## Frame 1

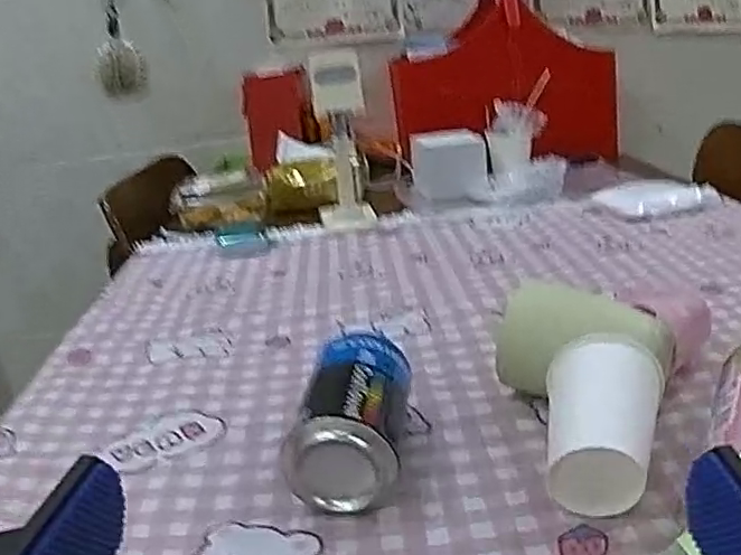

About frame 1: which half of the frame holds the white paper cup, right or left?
right
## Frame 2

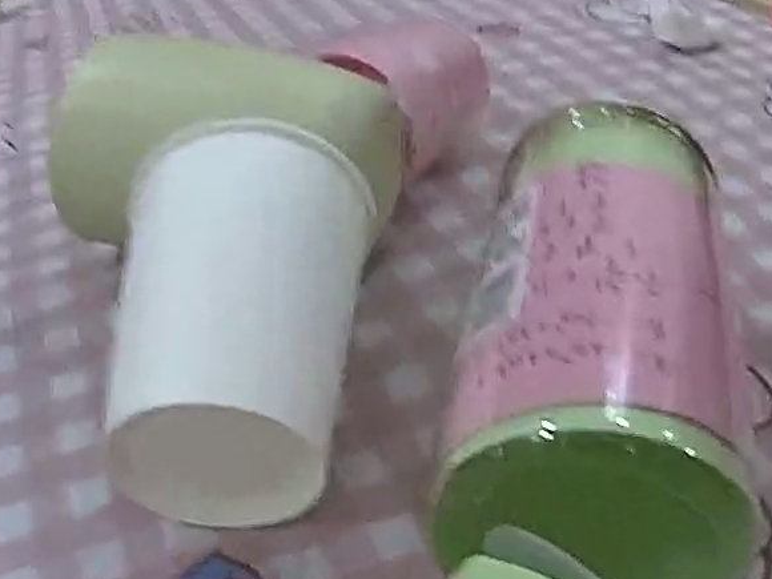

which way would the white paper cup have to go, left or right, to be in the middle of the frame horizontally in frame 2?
right
